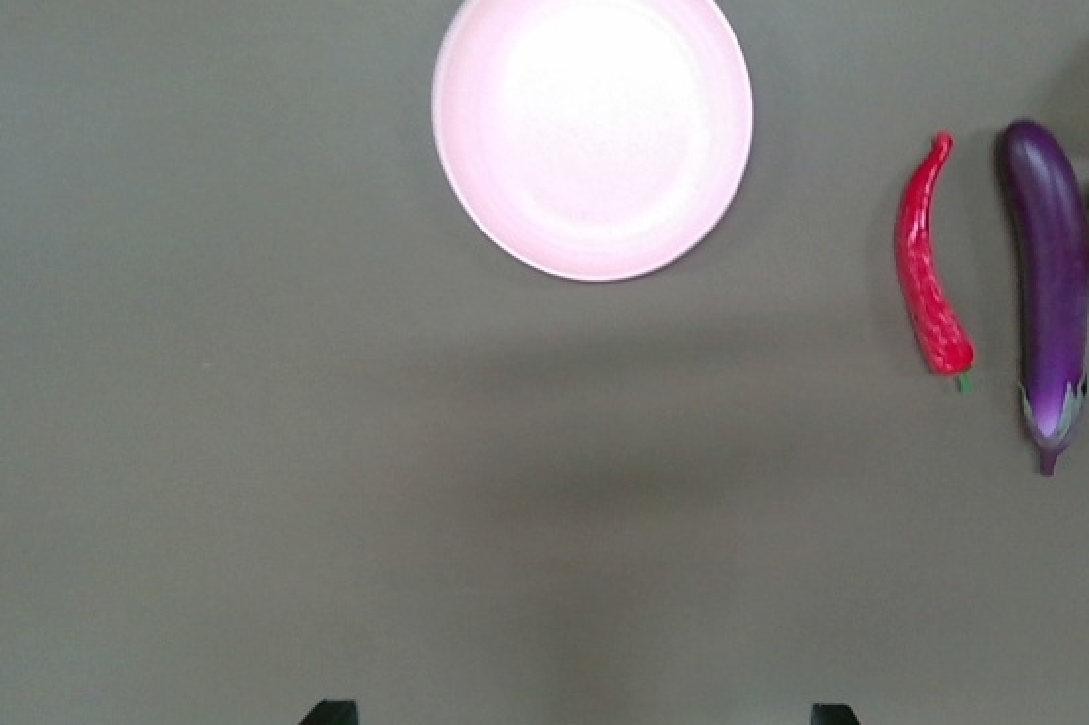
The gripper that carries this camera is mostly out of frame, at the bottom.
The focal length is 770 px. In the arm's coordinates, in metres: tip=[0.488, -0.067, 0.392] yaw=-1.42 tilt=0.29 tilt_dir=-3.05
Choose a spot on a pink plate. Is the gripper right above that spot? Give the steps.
Pink plate: pixel (593, 93)
Spot straight below the gripper: (629, 311)
Gap right in the image ≈ -0.020 m
Gap up in the image ≈ 0.140 m
Image right, in the arm's axes = (cos(yaw), sin(yaw)) = (cos(-1.42), sin(-1.42)) = (0.150, -0.989)
Image up, in the arm's axes = (-sin(yaw), cos(yaw)) = (0.989, 0.150)
Move = gap right * image right + gap up * image up = -0.020 * (0.150, -0.989) + 0.140 * (0.989, 0.150) = (0.135, 0.041) m
Goal = tip + move = (0.488, -0.067) + (0.135, 0.041) = (0.623, -0.026) m
Distance to move = sqrt(0.135^2 + 0.041^2) = 0.141 m
Lined up (within 0.02 m)? 0.141 >= 0.02, so no
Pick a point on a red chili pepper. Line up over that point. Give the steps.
Red chili pepper: pixel (938, 329)
Spot straight below the gripper: (629, 311)
Gap right in the image ≈ 0.211 m
Gap up in the image ≈ -0.012 m
Image right, in the arm's axes = (cos(yaw), sin(yaw)) = (cos(-1.42), sin(-1.42)) = (0.150, -0.989)
Image up, in the arm's axes = (-sin(yaw), cos(yaw)) = (0.989, 0.150)
Move = gap right * image right + gap up * image up = 0.211 * (0.150, -0.989) + (-0.012) * (0.989, 0.150) = (0.020, -0.210) m
Goal = tip + move = (0.488, -0.067) + (0.020, -0.210) = (0.508, -0.277) m
Distance to move = sqrt(0.020^2 + (-0.210)^2) = 0.211 m
Lined up to begin with (within 0.02 m)? 0.211 >= 0.02, so no
